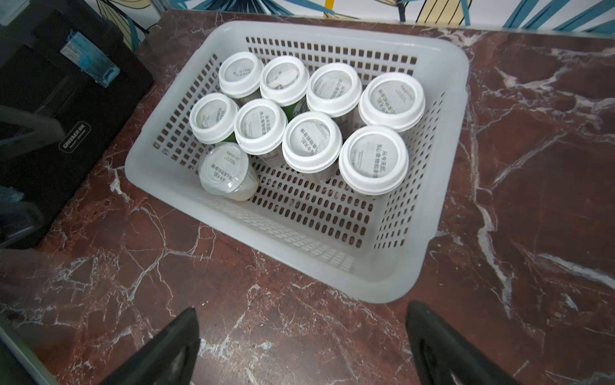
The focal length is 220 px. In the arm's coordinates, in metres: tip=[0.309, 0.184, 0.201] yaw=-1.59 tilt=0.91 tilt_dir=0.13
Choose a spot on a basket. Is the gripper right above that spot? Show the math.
Basket: pixel (355, 241)
Going straight down, the gripper lands at: (332, 303)
Error right in the image ~ 0.034 m
Error up in the image ~ 0.068 m
Image right, in the arm's axes = (cos(yaw), sin(yaw)) = (cos(-1.59), sin(-1.59)) = (-0.019, -1.000)
Image up, in the arm's axes = (-sin(yaw), cos(yaw)) = (1.000, -0.019)
Move = error right * image right + error up * image up = 0.034 * (-0.019, -1.000) + 0.068 * (1.000, -0.019) = (0.067, -0.035) m
Goal = tip + move = (0.309, 0.184) + (0.067, -0.035) = (0.376, 0.149) m
Distance to move = sqrt(0.067**2 + (-0.035)**2) = 0.076 m
Lined up (within 0.02 m)? 0.076 >= 0.02, so no
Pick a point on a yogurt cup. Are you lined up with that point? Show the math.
Yogurt cup: pixel (312, 135)
Going straight down, the gripper lands at: (332, 303)
Error right in the image ~ -0.010 m
Error up in the image ~ 0.171 m
Image right, in the arm's axes = (cos(yaw), sin(yaw)) = (cos(-1.59), sin(-1.59)) = (-0.019, -1.000)
Image up, in the arm's axes = (-sin(yaw), cos(yaw)) = (1.000, -0.019)
Move = error right * image right + error up * image up = -0.010 * (-0.019, -1.000) + 0.171 * (1.000, -0.019) = (0.171, 0.007) m
Goal = tip + move = (0.309, 0.184) + (0.171, 0.007) = (0.480, 0.191) m
Distance to move = sqrt(0.171**2 + 0.007**2) = 0.171 m
Lined up (within 0.02 m)? 0.171 >= 0.02, so no
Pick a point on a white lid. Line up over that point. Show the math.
White lid: pixel (374, 159)
Going straight down, the gripper lands at: (332, 303)
Error right in the image ~ 0.058 m
Error up in the image ~ 0.133 m
Image right, in the arm's axes = (cos(yaw), sin(yaw)) = (cos(-1.59), sin(-1.59)) = (-0.019, -1.000)
Image up, in the arm's axes = (-sin(yaw), cos(yaw)) = (1.000, -0.019)
Move = error right * image right + error up * image up = 0.058 * (-0.019, -1.000) + 0.133 * (1.000, -0.019) = (0.132, -0.061) m
Goal = tip + move = (0.309, 0.184) + (0.132, -0.061) = (0.441, 0.123) m
Distance to move = sqrt(0.132**2 + (-0.061)**2) = 0.145 m
Lined up already (within 0.02 m)? 0.145 >= 0.02, so no
